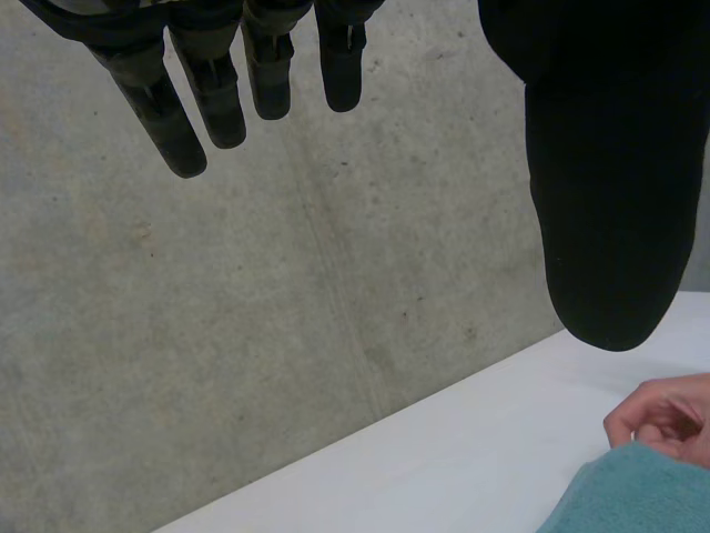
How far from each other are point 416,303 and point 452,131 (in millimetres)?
314

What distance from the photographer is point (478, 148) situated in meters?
0.80

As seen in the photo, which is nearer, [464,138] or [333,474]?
[333,474]

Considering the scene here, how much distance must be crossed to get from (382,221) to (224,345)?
321 millimetres

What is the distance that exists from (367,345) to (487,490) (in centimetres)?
29.3

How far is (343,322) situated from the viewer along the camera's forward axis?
71.3cm

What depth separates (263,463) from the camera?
670 millimetres

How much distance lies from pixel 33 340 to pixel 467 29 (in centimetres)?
85.1

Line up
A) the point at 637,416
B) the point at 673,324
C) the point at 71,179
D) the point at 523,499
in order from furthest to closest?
the point at 673,324 → the point at 71,179 → the point at 523,499 → the point at 637,416

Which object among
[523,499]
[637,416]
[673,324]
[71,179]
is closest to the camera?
[637,416]

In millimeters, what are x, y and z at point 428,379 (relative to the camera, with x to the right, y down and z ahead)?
(128, 192, 765)

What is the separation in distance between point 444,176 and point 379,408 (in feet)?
1.37

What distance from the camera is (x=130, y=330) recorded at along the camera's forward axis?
0.61 m

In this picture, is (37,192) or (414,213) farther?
(414,213)

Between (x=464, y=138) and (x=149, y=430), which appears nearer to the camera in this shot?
(x=149, y=430)

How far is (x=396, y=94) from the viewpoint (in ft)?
2.43

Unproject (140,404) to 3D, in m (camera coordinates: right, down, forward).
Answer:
(-0.306, 0.191, 0.613)

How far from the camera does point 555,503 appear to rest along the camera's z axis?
0.45m

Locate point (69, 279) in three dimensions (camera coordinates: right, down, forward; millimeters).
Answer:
(-387, 12, 583)

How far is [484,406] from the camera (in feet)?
2.21

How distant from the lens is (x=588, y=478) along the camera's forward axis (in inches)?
13.15

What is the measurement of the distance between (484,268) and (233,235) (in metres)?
0.45

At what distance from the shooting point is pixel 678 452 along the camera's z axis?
0.35 metres
